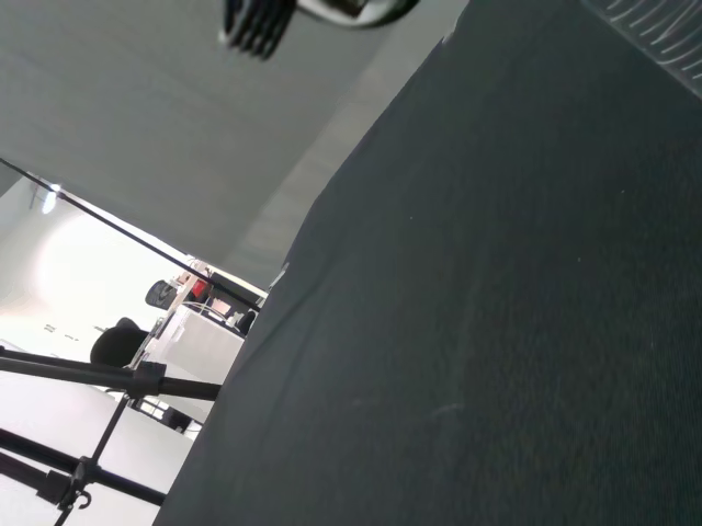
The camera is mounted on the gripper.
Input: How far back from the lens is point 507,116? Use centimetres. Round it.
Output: Roughly 37 centimetres
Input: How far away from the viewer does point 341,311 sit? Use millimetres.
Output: Roughly 451 millimetres
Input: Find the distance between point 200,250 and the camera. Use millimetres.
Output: Roughly 2516 millimetres
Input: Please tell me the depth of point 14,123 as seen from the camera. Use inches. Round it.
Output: Roughly 81 inches
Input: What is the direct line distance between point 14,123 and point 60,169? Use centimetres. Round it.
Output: Roughly 20 centimetres
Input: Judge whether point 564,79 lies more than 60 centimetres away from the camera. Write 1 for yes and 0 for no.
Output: 0
